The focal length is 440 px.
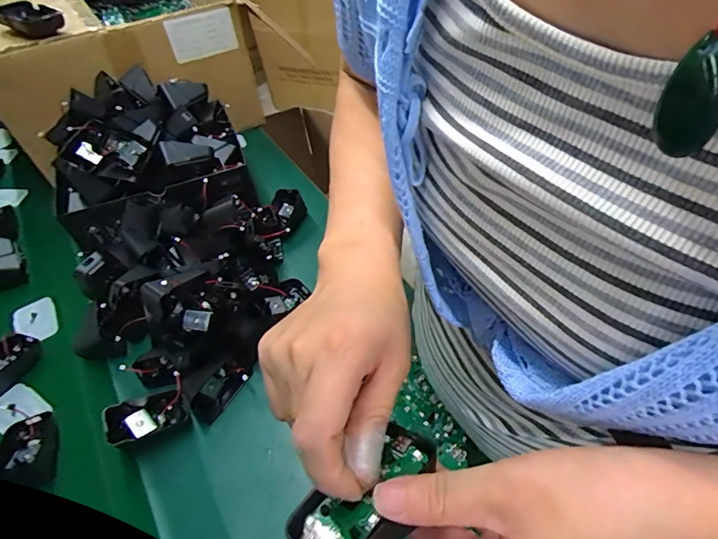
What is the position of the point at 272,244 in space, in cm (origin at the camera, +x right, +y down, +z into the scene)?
(-11.6, -3.4, 61.2)

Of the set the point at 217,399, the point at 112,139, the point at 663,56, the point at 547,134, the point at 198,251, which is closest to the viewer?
the point at 663,56

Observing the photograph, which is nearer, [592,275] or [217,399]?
[592,275]

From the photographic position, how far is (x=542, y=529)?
148mm

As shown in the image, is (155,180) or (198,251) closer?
(198,251)

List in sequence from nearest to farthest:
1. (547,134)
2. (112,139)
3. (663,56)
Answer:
(663,56) → (547,134) → (112,139)

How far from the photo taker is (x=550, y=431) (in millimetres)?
278

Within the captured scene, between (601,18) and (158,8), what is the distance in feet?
3.601

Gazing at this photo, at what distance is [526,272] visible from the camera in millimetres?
189

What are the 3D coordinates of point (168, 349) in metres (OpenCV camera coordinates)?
(-0.196, 0.083, 0.476)

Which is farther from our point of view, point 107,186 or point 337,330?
point 107,186

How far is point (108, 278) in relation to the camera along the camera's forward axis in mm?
569

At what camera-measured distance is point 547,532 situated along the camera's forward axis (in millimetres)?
147

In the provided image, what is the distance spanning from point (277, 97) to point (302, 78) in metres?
0.180

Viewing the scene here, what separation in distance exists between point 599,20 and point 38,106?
27.52 inches

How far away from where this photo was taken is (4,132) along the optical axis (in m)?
0.905

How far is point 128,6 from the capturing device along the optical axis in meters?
0.959

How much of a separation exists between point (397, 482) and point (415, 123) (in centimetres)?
16.1

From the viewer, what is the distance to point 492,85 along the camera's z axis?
0.562ft

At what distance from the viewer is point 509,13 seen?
0.148m

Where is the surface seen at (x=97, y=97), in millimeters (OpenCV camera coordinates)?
(-369, -245, 662)

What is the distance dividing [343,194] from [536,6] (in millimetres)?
167

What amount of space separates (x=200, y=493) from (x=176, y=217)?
0.309 metres
